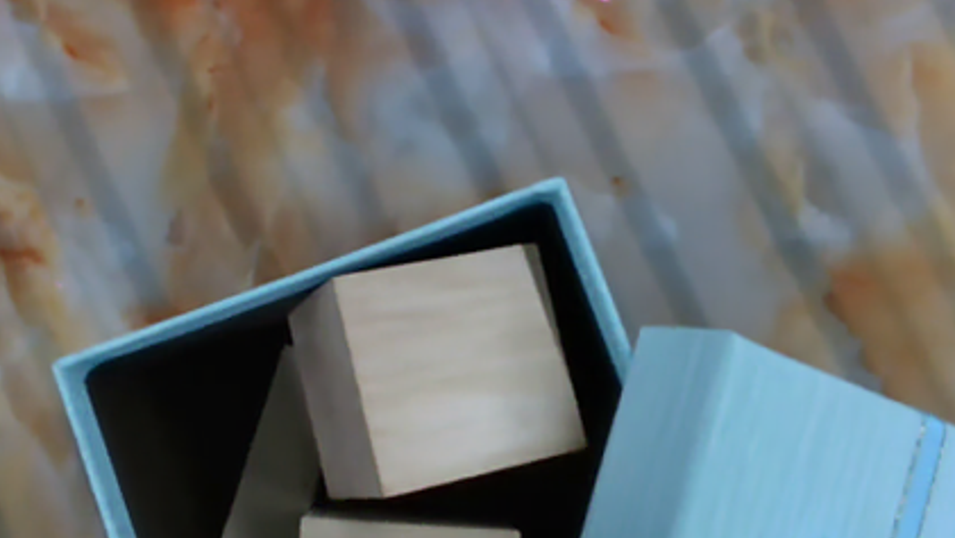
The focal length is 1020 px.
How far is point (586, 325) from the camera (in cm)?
28.3
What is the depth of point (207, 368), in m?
0.331
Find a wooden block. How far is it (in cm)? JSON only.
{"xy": [432, 366], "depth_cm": 27.2}
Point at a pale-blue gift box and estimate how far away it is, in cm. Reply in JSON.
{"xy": [754, 482], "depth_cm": 23.5}
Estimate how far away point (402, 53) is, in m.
0.345
